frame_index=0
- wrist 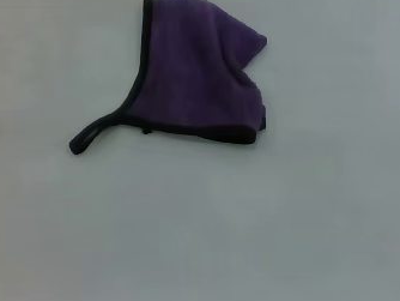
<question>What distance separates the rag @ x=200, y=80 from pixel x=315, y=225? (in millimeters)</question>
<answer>152</answer>
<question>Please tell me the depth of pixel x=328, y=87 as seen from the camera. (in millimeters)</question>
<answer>581</answer>
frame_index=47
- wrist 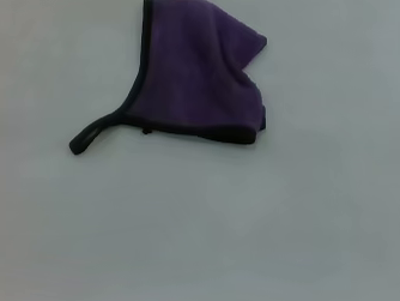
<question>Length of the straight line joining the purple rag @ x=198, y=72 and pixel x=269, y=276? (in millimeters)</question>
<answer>180</answer>
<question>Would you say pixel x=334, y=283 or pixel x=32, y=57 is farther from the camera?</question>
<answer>pixel x=32, y=57</answer>
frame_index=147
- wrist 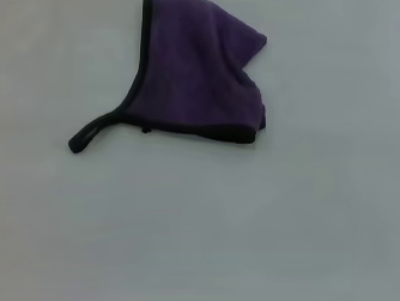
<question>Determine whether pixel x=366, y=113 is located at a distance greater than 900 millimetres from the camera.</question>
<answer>no</answer>
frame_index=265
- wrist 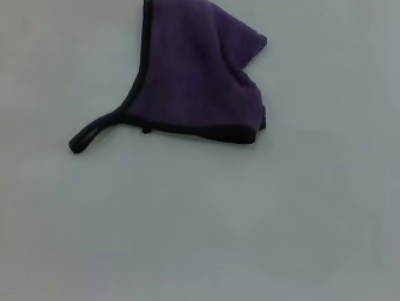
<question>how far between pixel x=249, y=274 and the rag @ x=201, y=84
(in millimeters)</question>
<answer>163</answer>
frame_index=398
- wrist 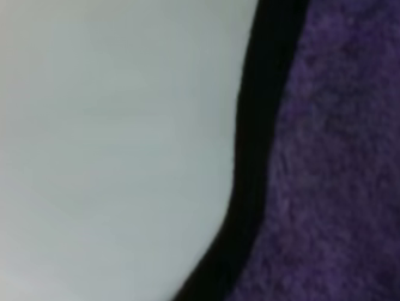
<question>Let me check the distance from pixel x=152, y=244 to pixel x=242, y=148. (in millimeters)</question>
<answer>25</answer>
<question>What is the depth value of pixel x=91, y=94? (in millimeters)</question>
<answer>131</answer>
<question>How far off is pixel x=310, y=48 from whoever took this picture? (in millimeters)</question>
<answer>127</answer>
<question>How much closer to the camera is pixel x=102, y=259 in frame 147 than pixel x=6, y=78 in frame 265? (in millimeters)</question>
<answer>88</answer>
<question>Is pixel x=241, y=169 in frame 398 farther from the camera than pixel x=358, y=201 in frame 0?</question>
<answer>no</answer>
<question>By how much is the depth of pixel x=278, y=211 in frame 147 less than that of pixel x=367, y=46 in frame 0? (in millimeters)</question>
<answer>81</answer>
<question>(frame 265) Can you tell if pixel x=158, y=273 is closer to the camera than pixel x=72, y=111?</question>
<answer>yes</answer>
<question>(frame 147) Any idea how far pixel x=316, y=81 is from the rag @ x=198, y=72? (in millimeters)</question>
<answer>96</answer>
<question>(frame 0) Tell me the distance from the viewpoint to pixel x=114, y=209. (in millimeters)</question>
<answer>529</answer>
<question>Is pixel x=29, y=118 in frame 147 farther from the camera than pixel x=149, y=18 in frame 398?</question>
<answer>yes</answer>
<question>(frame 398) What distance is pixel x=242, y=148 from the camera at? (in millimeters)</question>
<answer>129</answer>
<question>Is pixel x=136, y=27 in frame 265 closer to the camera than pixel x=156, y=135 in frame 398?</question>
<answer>no</answer>
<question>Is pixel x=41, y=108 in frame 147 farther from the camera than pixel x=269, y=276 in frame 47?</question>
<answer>yes</answer>
